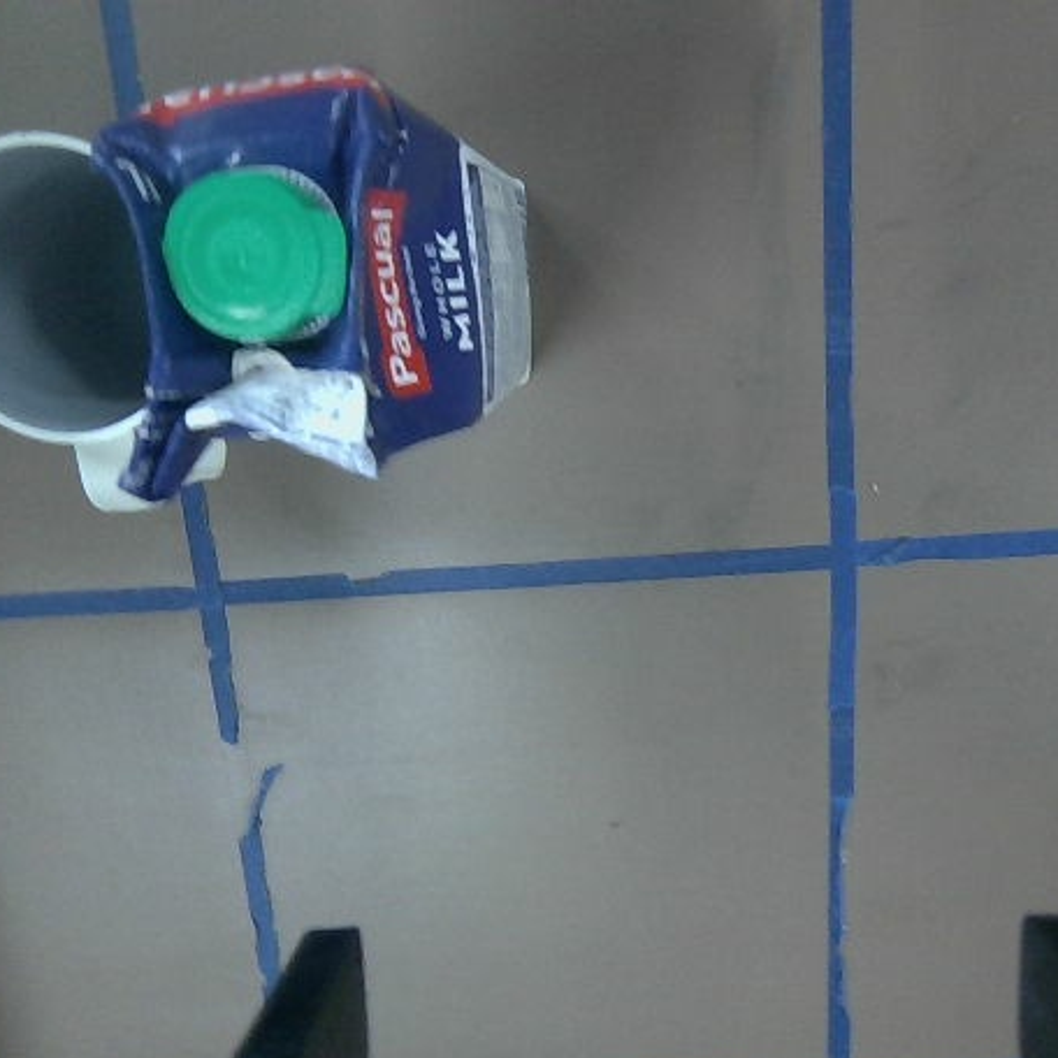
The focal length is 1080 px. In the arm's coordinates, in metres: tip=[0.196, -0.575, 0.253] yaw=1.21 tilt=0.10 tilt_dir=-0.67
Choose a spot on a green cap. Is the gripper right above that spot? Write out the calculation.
Green cap: at (254, 237)
Where the gripper would land: (657, 570)
Offset right in the image ≈ -0.075 m
Offset up in the image ≈ 0.108 m
Image right, in the arm's axes = (cos(yaw), sin(yaw)) = (cos(1.21), sin(1.21)) = (0.353, 0.936)
Image up, in the arm's axes = (-sin(yaw), cos(yaw)) = (-0.936, 0.353)
Move = offset right · image right + offset up · image up = -0.075 · (0.353, 0.936) + 0.108 · (-0.936, 0.353) = (-0.128, -0.032) m
Target = tip + move = (0.196, -0.575) + (-0.128, -0.032) = (0.068, -0.607) m
Length of the move = √((-0.128)² + (-0.032)²) = 0.132 m
Lined up (within 0.02 m)? 0.132 ≥ 0.02, so no
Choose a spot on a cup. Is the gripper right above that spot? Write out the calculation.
Cup: at (22, 254)
Where the gripper would land: (657, 570)
Offset right in the image ≈ -0.199 m
Offset up in the image ≈ 0.119 m
Image right, in the arm's axes = (cos(yaw), sin(yaw)) = (cos(1.21), sin(1.21)) = (0.353, 0.936)
Image up, in the arm's axes = (-sin(yaw), cos(yaw)) = (-0.936, 0.353)
Move = offset right · image right + offset up · image up = -0.199 · (0.353, 0.936) + 0.119 · (-0.936, 0.353) = (-0.182, -0.144) m
Target = tip + move = (0.196, -0.575) + (-0.182, -0.144) = (0.014, -0.719) m
Length of the move = √((-0.182)² + (-0.144)²) = 0.232 m
Lined up (within 0.02 m)? 0.232 ≥ 0.02, so no
